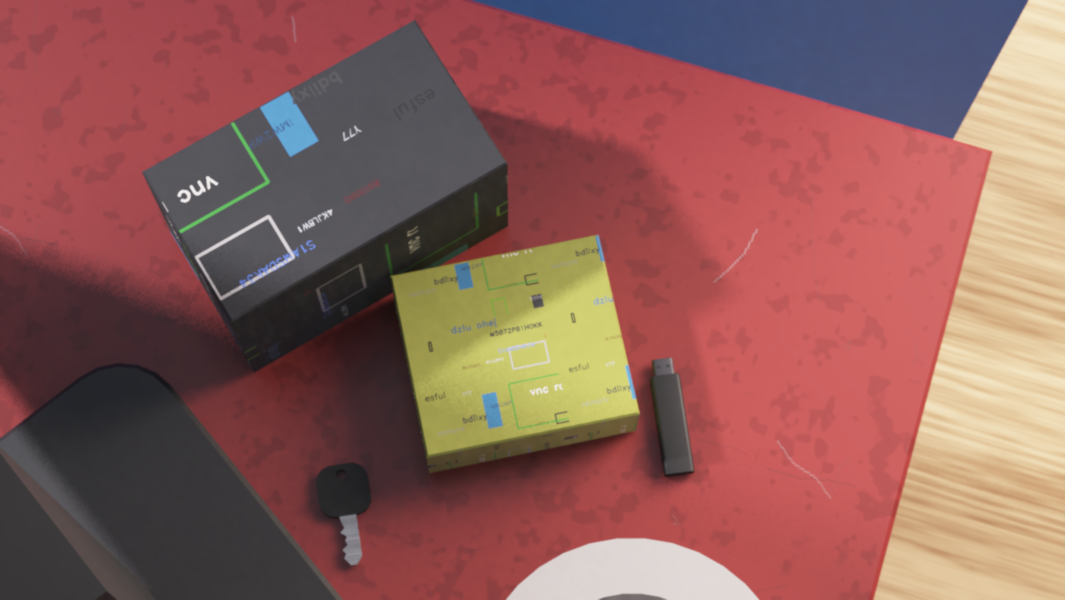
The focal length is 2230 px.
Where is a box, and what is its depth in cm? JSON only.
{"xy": [514, 353], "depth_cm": 84.5}
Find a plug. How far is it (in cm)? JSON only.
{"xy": [671, 419], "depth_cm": 86.2}
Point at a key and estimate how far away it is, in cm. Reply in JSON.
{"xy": [345, 502], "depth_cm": 85.5}
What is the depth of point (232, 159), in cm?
81.7
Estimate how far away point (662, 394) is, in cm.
86.5
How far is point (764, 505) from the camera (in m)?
0.86
